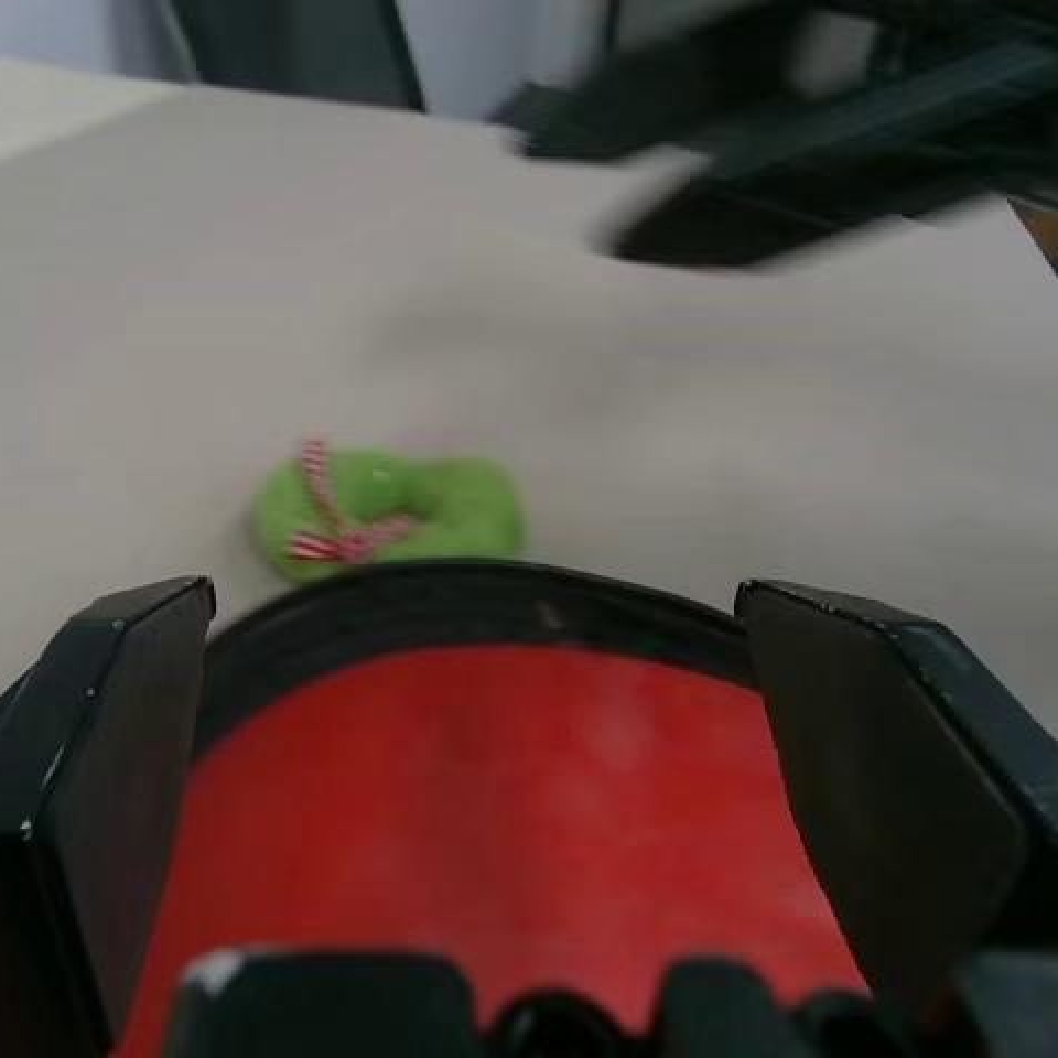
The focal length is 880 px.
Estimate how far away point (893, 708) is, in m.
0.07
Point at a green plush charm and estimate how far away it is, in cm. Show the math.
Position in the image: (347, 508)
Opposite edges: (255, 517), (513, 487)
Apparent span = sqrt((513 - 255)**2 + (517 - 487)**2) = 260 px
Physical span ~ 7.2 cm
Distance = focal length * physical span / apparent span = 880 * 7.2 / 260 = 24.4 cm
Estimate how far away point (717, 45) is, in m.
0.20
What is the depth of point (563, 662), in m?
0.20
